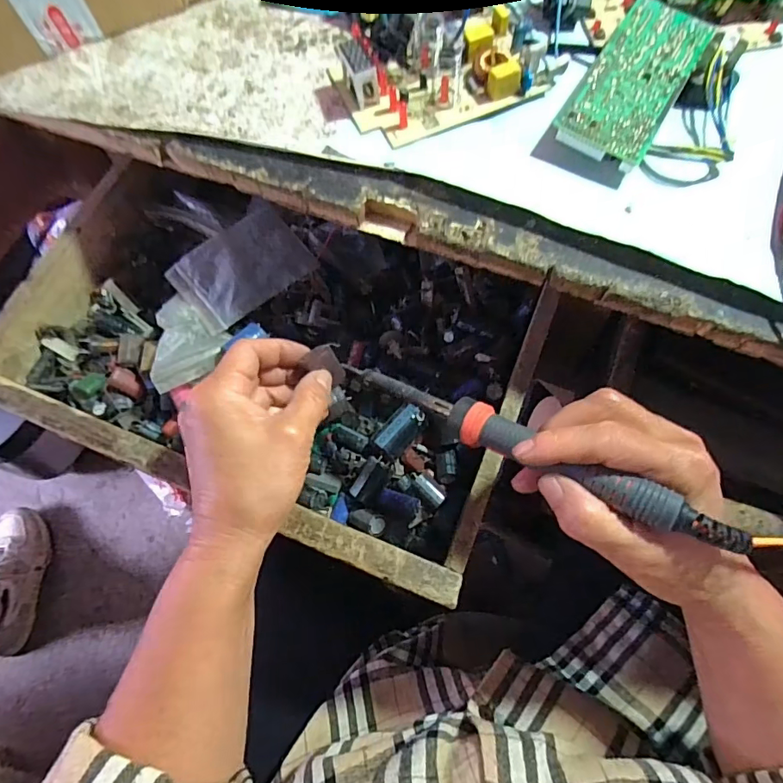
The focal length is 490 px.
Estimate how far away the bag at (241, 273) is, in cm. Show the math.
Endpoints: (182, 299), (289, 226)
Real size ≈ 10.5 cm
Apparent size = √((289 - 182)² + (299 - 226)²) = 130 px
Distance from the camera = focal length · real size / apparent size = 490 · 10.5 / 130 = 39.6 cm
